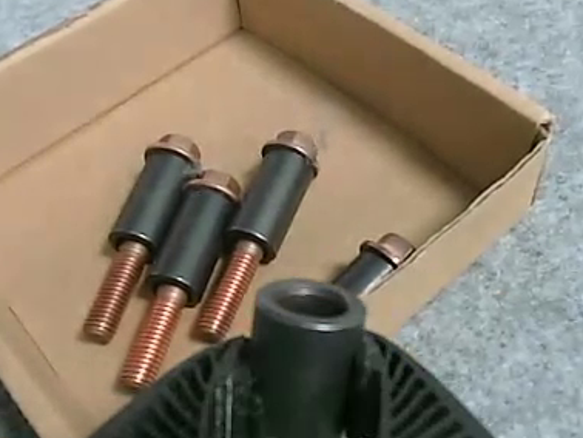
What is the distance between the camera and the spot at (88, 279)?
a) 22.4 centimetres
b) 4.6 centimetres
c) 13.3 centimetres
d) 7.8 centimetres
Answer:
a
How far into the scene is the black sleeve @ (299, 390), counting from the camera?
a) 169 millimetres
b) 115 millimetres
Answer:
b
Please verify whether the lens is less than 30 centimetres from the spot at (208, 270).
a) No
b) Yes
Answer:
b
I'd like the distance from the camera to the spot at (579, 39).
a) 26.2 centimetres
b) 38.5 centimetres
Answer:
a
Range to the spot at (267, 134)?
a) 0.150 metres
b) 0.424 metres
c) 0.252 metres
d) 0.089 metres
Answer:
c
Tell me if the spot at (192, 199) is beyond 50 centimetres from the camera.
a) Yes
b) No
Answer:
b
